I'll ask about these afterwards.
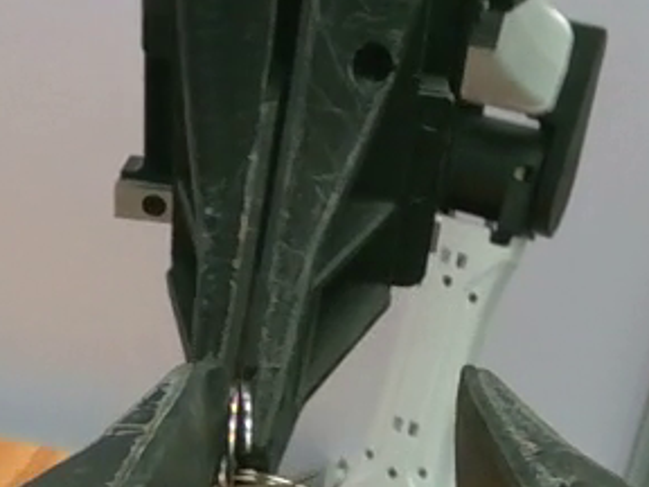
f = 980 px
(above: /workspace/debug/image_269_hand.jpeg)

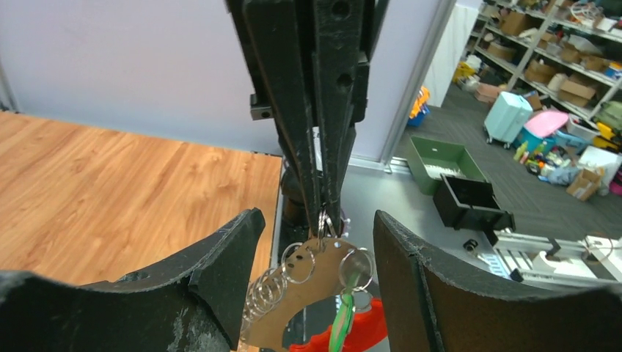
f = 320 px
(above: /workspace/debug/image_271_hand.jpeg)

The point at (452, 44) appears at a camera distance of 360 cm.
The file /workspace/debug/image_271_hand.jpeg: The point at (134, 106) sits 84 cm from the camera.
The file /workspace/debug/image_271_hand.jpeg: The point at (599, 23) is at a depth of 361 cm.
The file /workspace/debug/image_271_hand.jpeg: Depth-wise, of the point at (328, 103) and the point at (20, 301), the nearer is the point at (20, 301).
